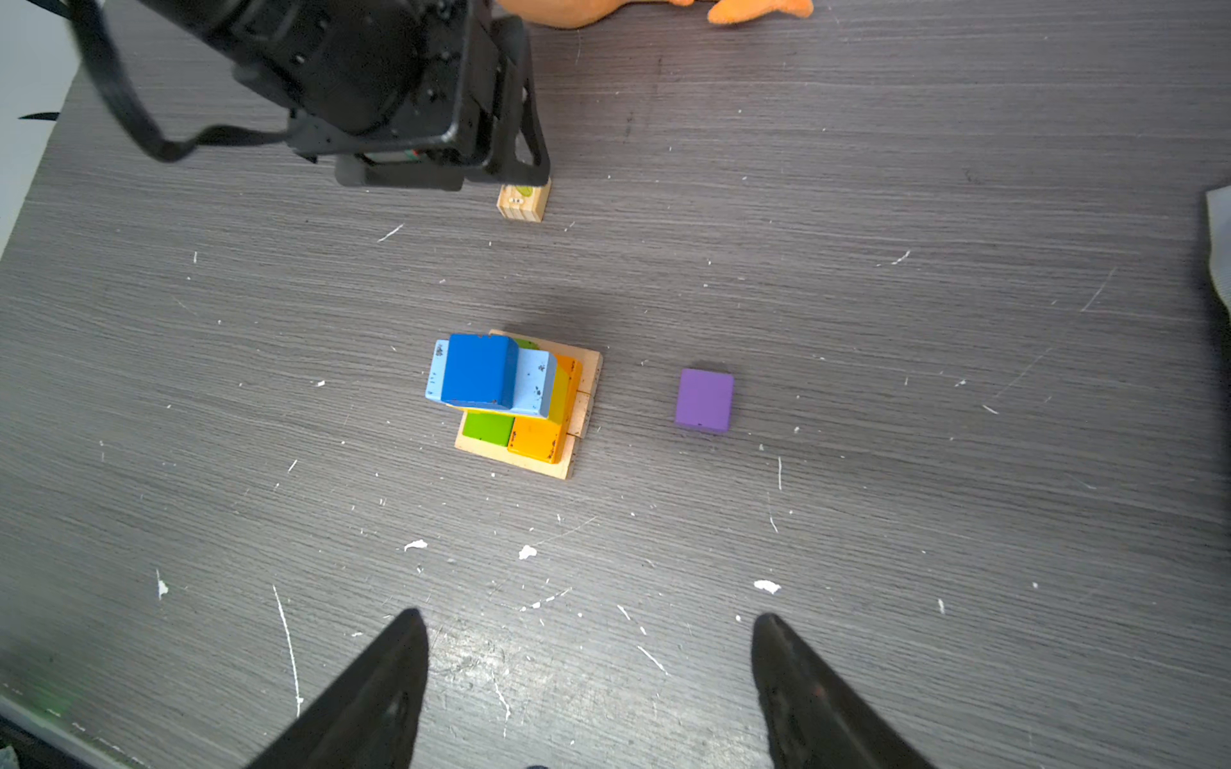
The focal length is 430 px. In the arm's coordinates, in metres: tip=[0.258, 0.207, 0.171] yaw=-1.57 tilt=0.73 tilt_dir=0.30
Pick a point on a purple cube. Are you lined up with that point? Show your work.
Purple cube: pixel (707, 388)
Going straight down, the gripper lands at: (658, 547)
Error right in the image ≈ 0.032 m
Error up in the image ≈ 0.083 m
Image right, in the arm's axes = (cos(yaw), sin(yaw)) = (cos(-1.57), sin(-1.57)) = (0.001, -1.000)
Image up, in the arm's axes = (-sin(yaw), cos(yaw)) = (1.000, 0.001)
Move = error right × image right + error up × image up = 0.032 × (0.001, -1.000) + 0.083 × (1.000, 0.001) = (0.083, -0.032) m
Goal = tip + move = (0.258, 0.207) + (0.083, -0.032) = (0.341, 0.175) m
Distance to move = √(0.083² + (-0.032)²) = 0.089 m
Lined up (within 0.02 m)? 0.089 ≥ 0.02, so no
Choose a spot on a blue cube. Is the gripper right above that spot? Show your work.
Blue cube: pixel (481, 375)
Going straight down, the gripper lands at: (658, 547)
Error right in the image ≈ -0.067 m
Error up in the image ≈ 0.077 m
Image right, in the arm's axes = (cos(yaw), sin(yaw)) = (cos(-1.57), sin(-1.57)) = (0.001, -1.000)
Image up, in the arm's axes = (-sin(yaw), cos(yaw)) = (1.000, 0.001)
Move = error right × image right + error up × image up = -0.067 × (0.001, -1.000) + 0.077 × (1.000, 0.001) = (0.077, 0.067) m
Goal = tip + move = (0.258, 0.207) + (0.077, 0.067) = (0.335, 0.274) m
Distance to move = √(0.077² + 0.067²) = 0.102 m
Lined up (within 0.02 m)? 0.102 ≥ 0.02, so no
